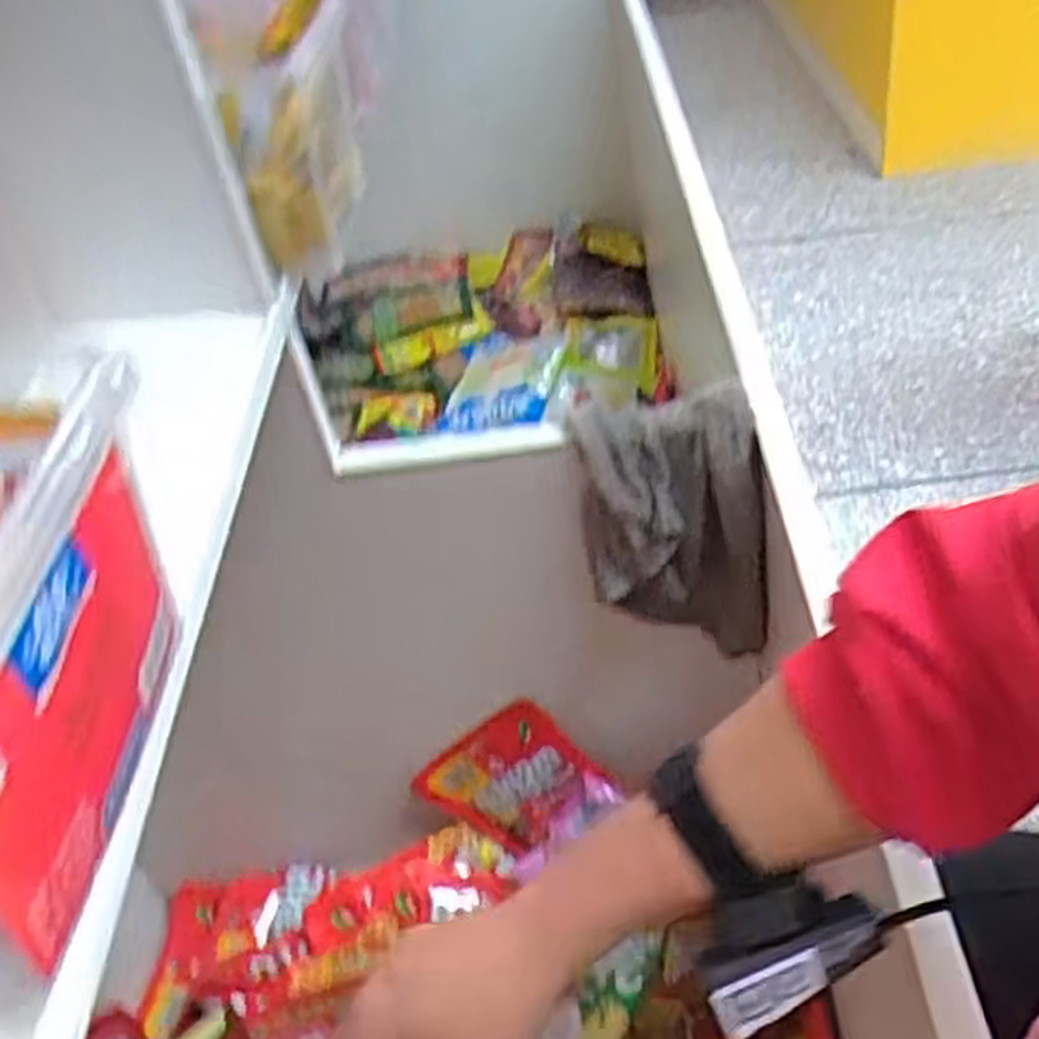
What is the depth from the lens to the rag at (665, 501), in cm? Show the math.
Opposite edges: (725, 381), (726, 657)
Actual size across the view ≈ 19.2 cm
Size in the image = √((726 - 725)² + (657 - 381)²) = 276 px
Focal length ≈ 1050 px
Distance from the camera = focal length × actual size / size in the image = 1050 × 19.2 / 276 = 73.0 cm
